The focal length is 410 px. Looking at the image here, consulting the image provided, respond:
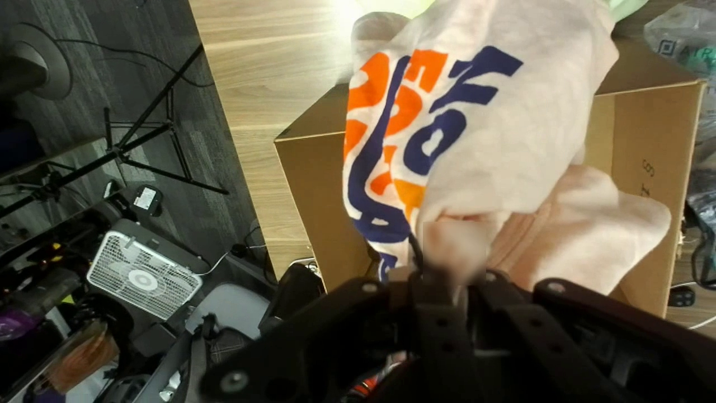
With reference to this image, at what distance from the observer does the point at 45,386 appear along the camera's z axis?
8.697 feet

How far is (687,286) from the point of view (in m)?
0.753

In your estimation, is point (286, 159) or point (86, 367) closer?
point (286, 159)

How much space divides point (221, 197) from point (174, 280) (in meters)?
0.588

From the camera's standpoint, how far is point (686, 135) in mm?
413

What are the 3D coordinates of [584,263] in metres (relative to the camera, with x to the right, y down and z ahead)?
(0.088, 0.023, 0.160)

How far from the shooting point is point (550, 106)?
5.88 inches

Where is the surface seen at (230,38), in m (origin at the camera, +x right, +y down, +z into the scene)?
(-0.241, -0.307, 0.761)

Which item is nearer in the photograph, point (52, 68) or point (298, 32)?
point (298, 32)

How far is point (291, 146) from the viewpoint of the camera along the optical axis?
0.571 metres

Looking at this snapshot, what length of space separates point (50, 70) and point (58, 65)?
5.5cm

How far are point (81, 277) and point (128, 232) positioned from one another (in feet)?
1.853

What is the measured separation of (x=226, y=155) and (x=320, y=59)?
1.197 metres

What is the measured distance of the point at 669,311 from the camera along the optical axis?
2.569 ft

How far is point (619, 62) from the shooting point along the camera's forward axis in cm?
48.6

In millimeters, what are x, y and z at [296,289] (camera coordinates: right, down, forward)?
(-147, 196, 944)

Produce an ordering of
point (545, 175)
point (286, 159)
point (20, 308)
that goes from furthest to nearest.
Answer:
point (20, 308) > point (286, 159) > point (545, 175)

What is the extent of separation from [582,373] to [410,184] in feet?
0.308

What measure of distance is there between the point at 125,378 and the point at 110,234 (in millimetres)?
1063

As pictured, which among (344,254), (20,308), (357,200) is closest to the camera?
(357,200)

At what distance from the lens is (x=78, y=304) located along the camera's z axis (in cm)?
259.3

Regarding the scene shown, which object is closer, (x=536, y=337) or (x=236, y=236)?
(x=536, y=337)

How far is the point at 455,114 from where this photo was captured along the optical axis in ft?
0.497
